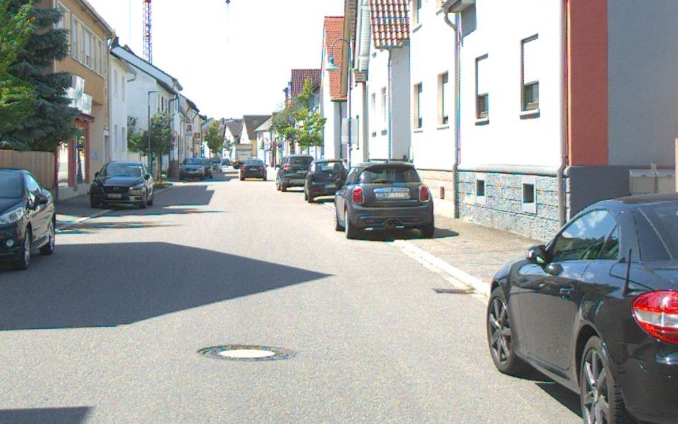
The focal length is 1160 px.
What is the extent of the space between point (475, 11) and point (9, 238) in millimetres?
13467

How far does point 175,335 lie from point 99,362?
1278 mm

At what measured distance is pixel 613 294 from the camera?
617cm

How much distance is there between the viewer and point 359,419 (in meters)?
7.03

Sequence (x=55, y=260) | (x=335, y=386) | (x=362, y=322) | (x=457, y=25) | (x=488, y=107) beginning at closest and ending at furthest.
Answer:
(x=335, y=386)
(x=362, y=322)
(x=55, y=260)
(x=488, y=107)
(x=457, y=25)

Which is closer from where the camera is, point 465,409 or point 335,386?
point 465,409

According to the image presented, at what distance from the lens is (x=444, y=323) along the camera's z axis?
1128 cm

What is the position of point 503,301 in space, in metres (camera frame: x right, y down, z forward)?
(1.20, 0.62, 8.74)

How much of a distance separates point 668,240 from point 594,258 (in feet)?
3.72

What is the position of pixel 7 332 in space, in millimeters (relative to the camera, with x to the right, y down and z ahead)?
(-2992, 1041, 10366)

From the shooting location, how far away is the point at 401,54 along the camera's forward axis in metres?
39.6

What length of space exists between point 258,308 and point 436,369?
363 centimetres

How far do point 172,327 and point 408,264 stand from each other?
7469mm

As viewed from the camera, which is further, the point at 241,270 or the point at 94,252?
the point at 94,252

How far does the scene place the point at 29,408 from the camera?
703 cm

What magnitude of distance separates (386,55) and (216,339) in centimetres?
3183

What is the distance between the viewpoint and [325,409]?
23.6ft

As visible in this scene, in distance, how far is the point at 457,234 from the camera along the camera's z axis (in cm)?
2268

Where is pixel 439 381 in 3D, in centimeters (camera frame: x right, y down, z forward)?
(69, 111, 819)

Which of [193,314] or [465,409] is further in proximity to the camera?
[193,314]

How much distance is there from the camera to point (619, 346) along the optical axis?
19.7ft

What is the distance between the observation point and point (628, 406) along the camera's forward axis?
598cm

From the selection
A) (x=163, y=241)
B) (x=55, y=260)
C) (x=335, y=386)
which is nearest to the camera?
(x=335, y=386)
